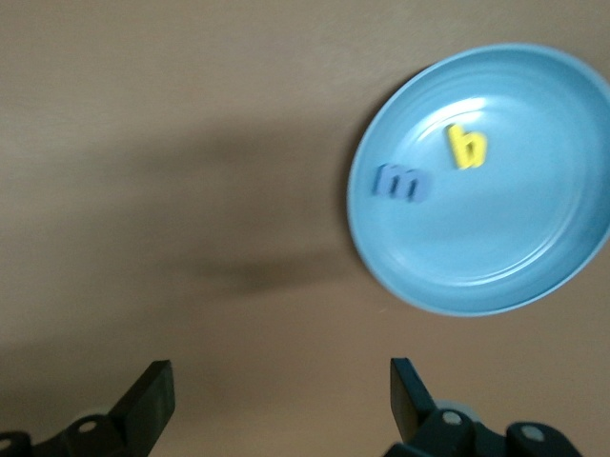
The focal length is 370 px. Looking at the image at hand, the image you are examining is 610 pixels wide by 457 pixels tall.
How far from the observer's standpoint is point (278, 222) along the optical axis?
0.30m

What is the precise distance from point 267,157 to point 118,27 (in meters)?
0.14

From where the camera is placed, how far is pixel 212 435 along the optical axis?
368 mm

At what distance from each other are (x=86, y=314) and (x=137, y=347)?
0.05 meters

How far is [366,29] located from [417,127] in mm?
76

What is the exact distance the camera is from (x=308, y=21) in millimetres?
253

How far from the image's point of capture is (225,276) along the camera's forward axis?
314 mm

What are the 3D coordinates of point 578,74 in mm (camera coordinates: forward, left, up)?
(241, -178, 102)

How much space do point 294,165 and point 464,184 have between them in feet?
0.43

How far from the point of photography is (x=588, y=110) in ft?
0.83

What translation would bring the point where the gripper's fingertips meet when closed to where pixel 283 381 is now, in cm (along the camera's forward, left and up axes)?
(18.3, 1.1, -8.3)

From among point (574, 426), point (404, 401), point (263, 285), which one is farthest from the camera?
point (574, 426)

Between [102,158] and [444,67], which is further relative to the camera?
[102,158]

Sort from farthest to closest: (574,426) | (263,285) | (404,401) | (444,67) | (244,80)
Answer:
(574,426) → (263,285) → (244,80) → (444,67) → (404,401)

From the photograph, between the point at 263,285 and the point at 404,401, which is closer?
the point at 404,401

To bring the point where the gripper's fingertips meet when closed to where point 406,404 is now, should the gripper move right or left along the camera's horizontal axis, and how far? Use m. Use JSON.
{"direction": "right", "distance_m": 0.044}

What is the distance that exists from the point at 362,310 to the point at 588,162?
0.676ft

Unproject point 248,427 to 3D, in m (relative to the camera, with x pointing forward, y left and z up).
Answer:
(0.364, 0.059, -0.196)

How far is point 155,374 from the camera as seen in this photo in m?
0.13

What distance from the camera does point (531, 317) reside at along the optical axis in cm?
32.2

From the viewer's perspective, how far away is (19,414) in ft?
1.19

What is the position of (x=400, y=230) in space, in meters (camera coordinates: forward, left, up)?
(0.292, -0.074, -0.001)

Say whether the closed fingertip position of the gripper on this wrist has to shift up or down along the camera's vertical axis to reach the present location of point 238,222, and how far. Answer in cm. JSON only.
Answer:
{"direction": "up", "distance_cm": 6.6}

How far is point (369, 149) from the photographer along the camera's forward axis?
0.856 ft

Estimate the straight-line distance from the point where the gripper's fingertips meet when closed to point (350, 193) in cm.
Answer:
13.8

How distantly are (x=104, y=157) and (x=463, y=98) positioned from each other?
0.27 m

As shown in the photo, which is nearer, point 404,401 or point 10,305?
point 404,401
